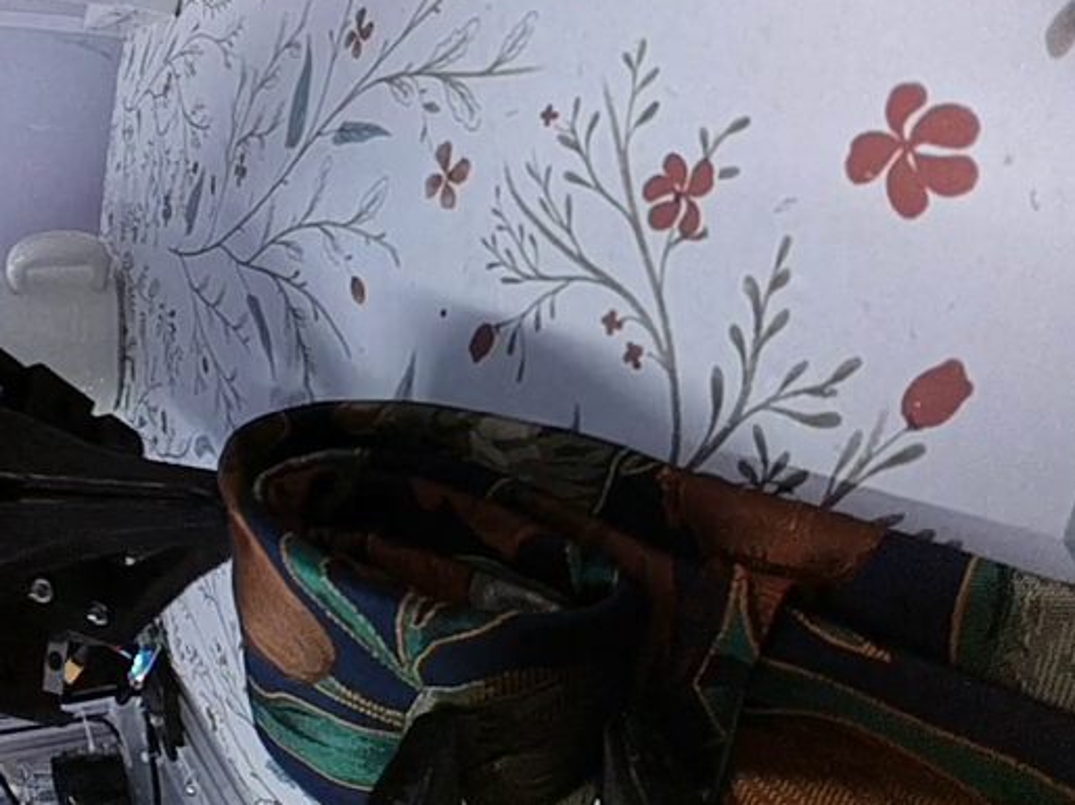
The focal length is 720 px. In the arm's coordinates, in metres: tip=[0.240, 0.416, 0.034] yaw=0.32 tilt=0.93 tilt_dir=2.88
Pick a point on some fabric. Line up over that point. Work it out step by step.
Fabric: pixel (887, 703)
Going straight down, the gripper lands at: (633, 692)
Error right in the picture ≈ 0.046 m
Error up in the picture ≈ 0.012 m
Picture right, in the arm's axes = (cos(yaw), sin(yaw)) = (cos(0.32), sin(0.32)) = (0.949, 0.315)
Picture up, in the arm's axes = (-sin(yaw), cos(yaw)) = (-0.315, 0.949)
Move = error right * picture right + error up * picture up = 0.046 * (0.949, 0.315) + 0.012 * (-0.315, 0.949) = (0.040, 0.026) m
New position = tip + move = (0.240, 0.416) + (0.040, 0.026) = (0.280, 0.442) m
Distance to move = sqrt(0.040^2 + 0.026^2) = 0.048 m
Lined up to begin with (within 0.02 m)? 0.048 >= 0.02, so no
